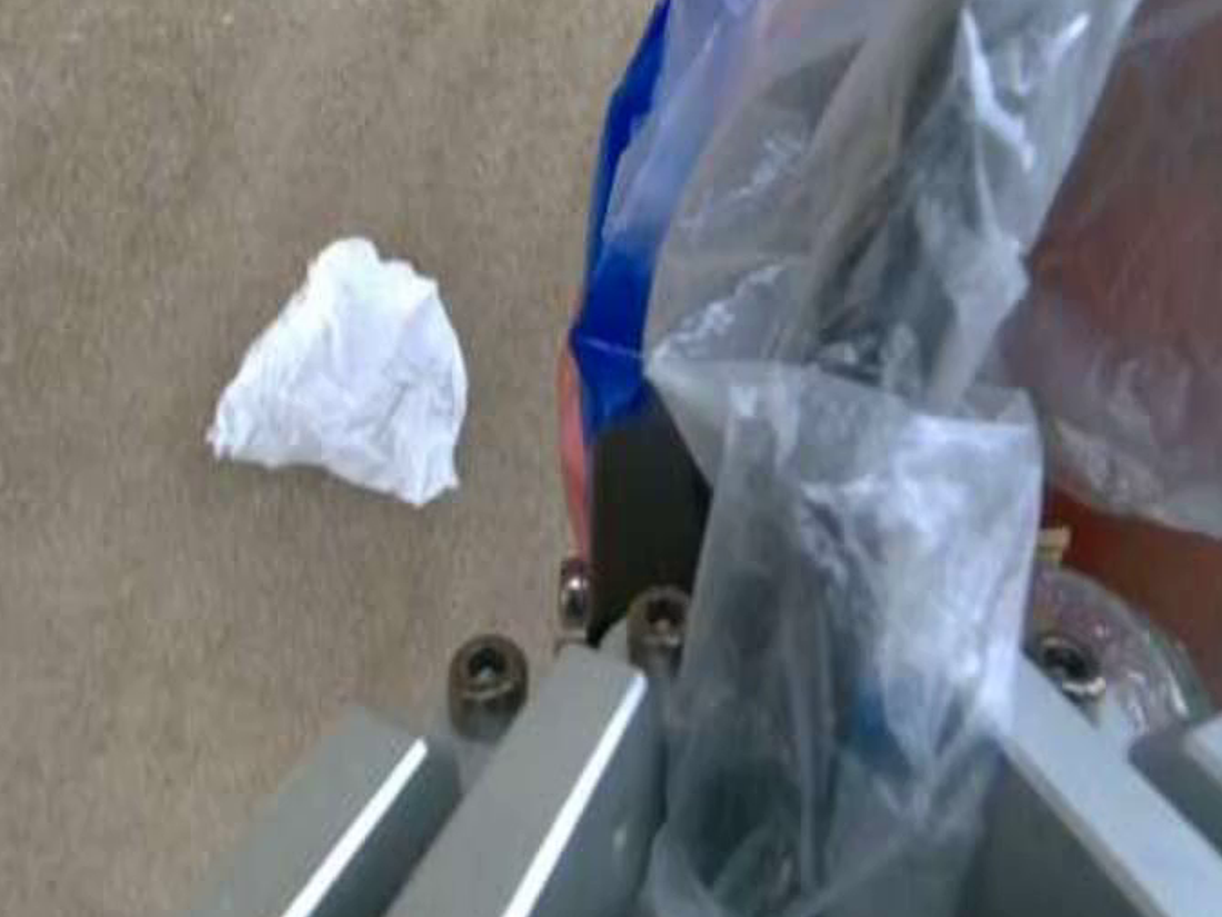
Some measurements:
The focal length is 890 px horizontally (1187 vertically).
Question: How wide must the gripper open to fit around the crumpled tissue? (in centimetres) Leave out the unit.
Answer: 9.8

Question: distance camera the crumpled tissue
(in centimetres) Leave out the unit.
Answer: 39.6

